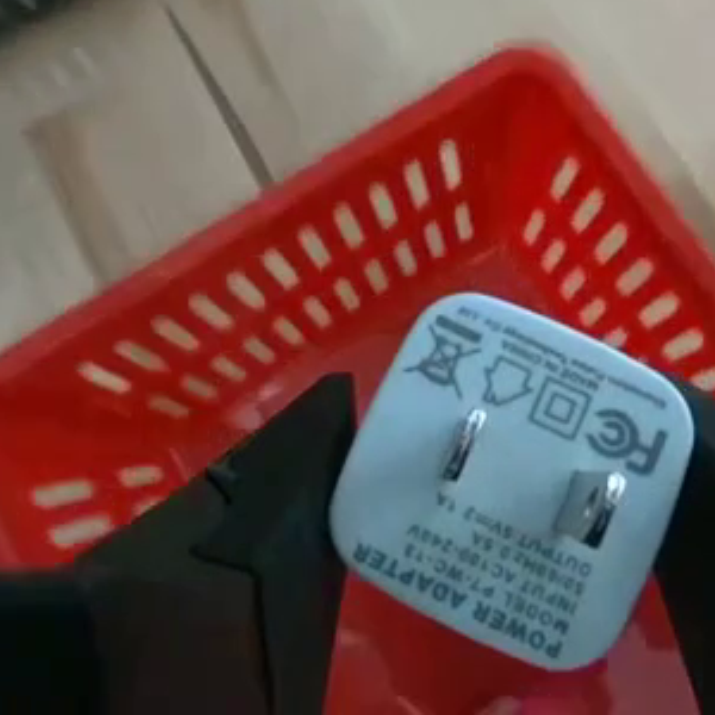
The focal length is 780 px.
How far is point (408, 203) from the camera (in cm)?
13.9
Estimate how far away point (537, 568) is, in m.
0.081
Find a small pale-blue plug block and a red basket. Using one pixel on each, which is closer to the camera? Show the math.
Small pale-blue plug block: pixel (511, 482), depth ≈ 8.1 cm
Red basket: pixel (151, 442), depth ≈ 15.8 cm
Depths: 8.1 < 15.8
Closer to the camera: small pale-blue plug block
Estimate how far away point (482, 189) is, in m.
0.151
